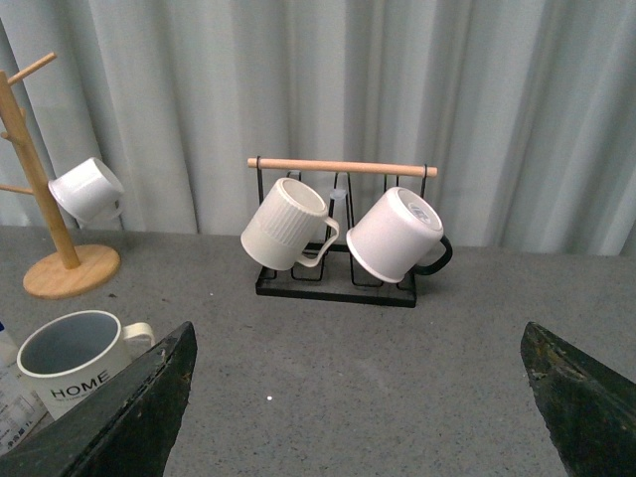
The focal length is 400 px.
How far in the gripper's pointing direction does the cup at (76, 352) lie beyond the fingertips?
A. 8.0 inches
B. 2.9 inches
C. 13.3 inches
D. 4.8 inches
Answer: A.
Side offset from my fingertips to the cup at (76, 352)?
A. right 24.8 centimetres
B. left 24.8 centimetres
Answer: B.
